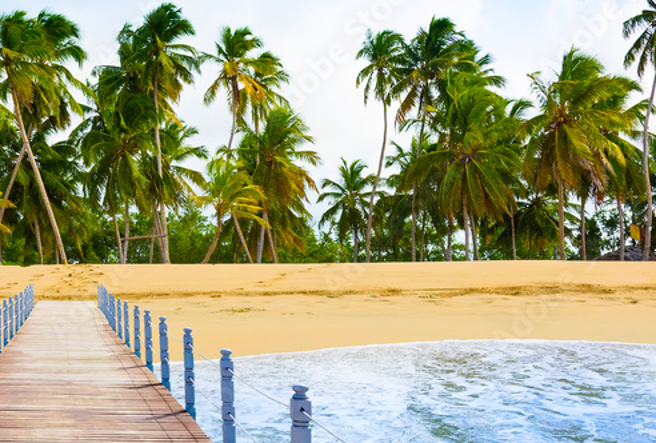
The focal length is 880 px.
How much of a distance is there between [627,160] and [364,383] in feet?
108

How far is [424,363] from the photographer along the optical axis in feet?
50.2

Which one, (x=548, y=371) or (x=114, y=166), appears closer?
(x=548, y=371)

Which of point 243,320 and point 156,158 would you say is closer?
point 243,320

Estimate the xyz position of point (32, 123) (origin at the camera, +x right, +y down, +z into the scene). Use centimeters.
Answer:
(-1389, -462, 4062)

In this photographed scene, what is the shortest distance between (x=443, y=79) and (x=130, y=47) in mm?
16462

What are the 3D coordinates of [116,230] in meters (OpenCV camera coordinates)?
(-11.14, 0.45, 45.60)

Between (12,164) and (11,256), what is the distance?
36.6 ft

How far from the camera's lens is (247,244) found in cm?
4742

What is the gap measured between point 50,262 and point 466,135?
23.8m

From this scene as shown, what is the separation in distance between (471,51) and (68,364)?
39.9 meters

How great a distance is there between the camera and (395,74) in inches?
1893

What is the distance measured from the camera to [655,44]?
42.0 meters

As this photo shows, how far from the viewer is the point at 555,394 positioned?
12908 millimetres

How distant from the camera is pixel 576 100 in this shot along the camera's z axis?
3678 cm

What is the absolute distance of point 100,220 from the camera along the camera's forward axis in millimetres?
53966

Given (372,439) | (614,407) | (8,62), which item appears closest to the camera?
(372,439)

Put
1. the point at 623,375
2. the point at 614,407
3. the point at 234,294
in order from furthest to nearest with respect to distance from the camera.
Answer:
1. the point at 234,294
2. the point at 623,375
3. the point at 614,407

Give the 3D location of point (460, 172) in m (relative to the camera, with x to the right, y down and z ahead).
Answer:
(5.71, -2.09, 39.19)

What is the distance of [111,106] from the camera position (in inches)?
1636

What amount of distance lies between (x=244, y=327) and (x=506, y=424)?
9.09m

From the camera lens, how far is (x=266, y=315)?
68.6 ft

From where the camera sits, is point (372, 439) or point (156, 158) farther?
point (156, 158)
